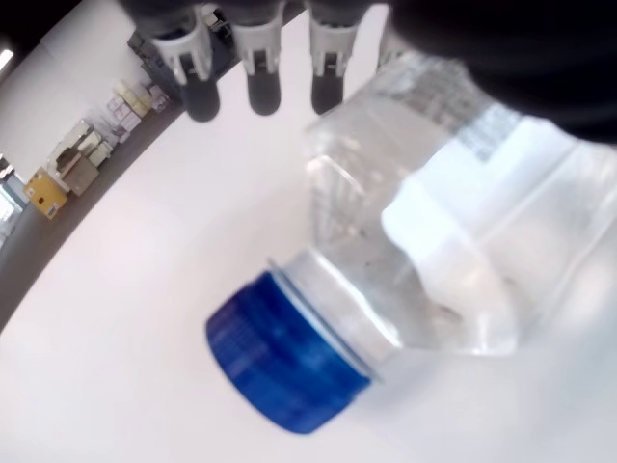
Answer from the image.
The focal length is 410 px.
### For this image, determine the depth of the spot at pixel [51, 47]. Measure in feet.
15.6 ft

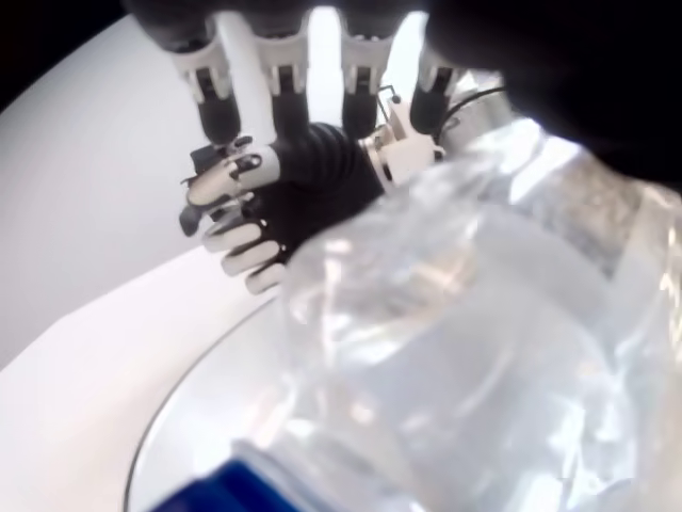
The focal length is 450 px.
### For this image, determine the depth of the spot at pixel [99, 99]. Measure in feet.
9.0 ft

